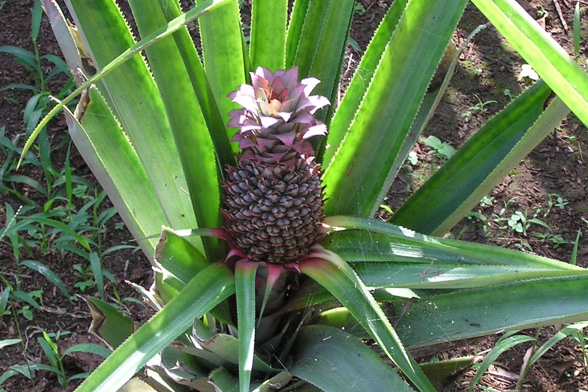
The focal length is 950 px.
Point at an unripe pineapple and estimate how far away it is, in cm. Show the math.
Pixel: (274, 169)
Edges: (270, 261), (278, 71)
Apparent span = sqrt((278 - 270)**2 + (261 - 71)**2) = 190 px
Real span ~ 16.4 cm
Distance from the camera = focal length * real span / apparent span = 950 * 16.4 / 190 = 82.0 cm
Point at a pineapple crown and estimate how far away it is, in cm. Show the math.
Pixel: (277, 117)
Edges: (275, 163), (280, 70)
Apparent span = sqrt((280 - 275)**2 + (163 - 70)**2) = 93 px
Real span ~ 7.8 cm
Distance from the camera = focal length * real span / apparent span = 950 * 7.8 / 93 = 79.7 cm
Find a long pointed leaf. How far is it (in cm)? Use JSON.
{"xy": [100, 29], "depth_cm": 81.5}
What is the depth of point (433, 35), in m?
0.821
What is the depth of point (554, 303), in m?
0.745
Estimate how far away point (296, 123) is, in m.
0.793
